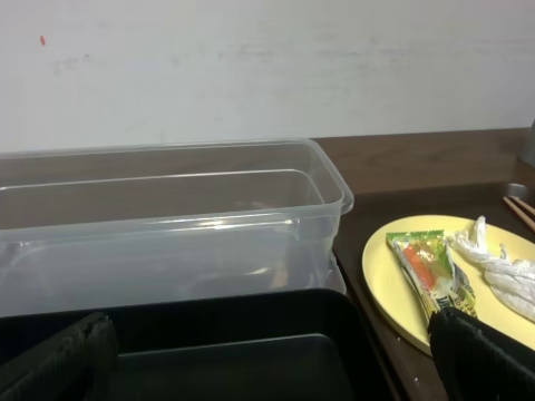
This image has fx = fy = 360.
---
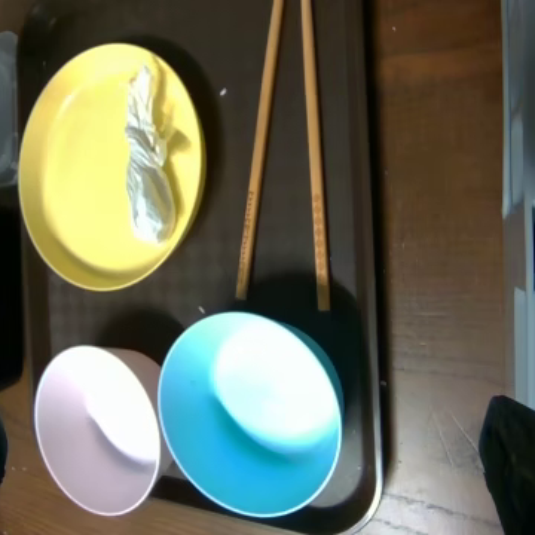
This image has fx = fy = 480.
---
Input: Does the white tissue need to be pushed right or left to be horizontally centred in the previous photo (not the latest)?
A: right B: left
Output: B
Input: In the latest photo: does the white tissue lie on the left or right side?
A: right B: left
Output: B
